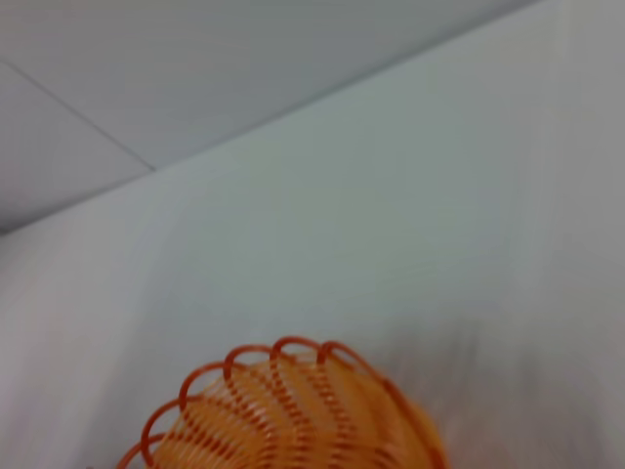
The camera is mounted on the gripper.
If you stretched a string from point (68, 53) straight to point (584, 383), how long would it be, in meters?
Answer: 0.450 m
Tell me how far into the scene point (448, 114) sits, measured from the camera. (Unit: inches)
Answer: 13.9 in
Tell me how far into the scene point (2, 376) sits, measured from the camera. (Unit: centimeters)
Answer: 59.4 cm
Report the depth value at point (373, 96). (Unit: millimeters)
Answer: 414 mm
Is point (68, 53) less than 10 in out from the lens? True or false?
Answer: false
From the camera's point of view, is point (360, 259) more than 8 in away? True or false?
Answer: true
